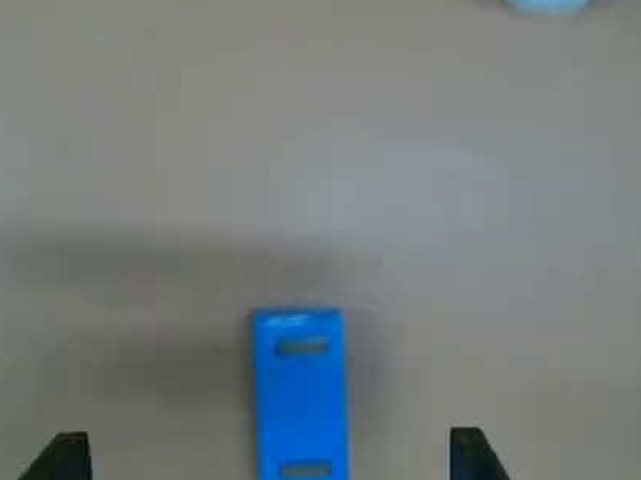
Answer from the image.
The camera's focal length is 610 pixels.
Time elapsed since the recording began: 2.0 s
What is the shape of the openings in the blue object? The openings are narrow and roughly rectangular, like slots.
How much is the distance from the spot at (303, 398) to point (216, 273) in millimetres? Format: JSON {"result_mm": 94}
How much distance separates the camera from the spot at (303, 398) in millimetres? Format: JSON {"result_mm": 355}
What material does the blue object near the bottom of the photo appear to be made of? It appears to be made of plastic.
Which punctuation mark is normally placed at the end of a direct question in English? A question mark.
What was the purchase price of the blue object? The photo cannot show that.
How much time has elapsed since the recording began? 2.0 s
